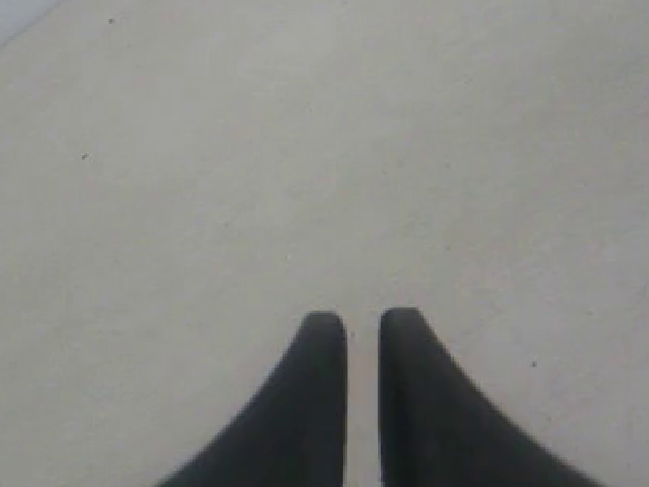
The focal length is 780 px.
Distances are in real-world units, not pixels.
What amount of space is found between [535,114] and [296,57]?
13.4 centimetres

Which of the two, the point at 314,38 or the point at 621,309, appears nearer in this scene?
the point at 621,309

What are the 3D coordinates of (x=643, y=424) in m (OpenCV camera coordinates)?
(0.100, 0.057, 0.247)

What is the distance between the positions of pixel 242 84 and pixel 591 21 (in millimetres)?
174

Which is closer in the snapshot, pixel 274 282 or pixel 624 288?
pixel 624 288

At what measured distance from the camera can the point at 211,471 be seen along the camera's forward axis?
74 mm

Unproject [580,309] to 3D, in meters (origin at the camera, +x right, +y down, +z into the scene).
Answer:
(0.089, 0.023, 0.271)

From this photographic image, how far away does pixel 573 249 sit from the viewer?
28.2 cm

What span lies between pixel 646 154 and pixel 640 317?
0.064 meters

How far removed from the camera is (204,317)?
343mm

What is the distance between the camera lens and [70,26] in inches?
19.52

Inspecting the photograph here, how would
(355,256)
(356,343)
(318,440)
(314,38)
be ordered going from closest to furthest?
(318,440) → (356,343) → (355,256) → (314,38)

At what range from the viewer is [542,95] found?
1.036 feet

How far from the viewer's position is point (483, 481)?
0.072 meters

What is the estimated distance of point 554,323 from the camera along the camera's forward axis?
0.273 metres

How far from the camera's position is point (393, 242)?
31.6 centimetres

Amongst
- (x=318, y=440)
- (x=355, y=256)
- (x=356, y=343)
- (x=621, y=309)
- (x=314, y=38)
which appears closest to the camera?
(x=318, y=440)

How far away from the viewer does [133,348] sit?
0.353m

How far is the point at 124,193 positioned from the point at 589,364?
246 mm

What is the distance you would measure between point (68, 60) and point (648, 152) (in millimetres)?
345

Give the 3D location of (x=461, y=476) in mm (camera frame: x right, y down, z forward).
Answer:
(13, 22, 73)

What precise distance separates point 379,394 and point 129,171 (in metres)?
0.339
